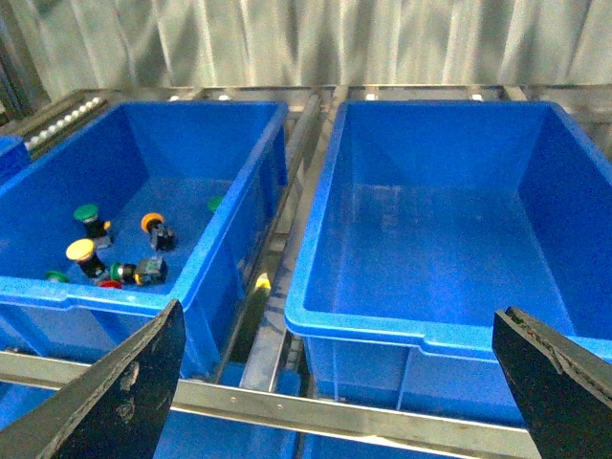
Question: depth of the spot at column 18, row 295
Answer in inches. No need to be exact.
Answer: 14

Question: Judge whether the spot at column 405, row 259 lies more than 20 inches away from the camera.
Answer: Yes

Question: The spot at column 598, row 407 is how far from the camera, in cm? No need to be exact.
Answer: 7

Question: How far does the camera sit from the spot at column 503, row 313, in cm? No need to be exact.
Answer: 10

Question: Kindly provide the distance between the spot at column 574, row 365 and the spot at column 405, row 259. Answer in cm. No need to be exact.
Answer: 54

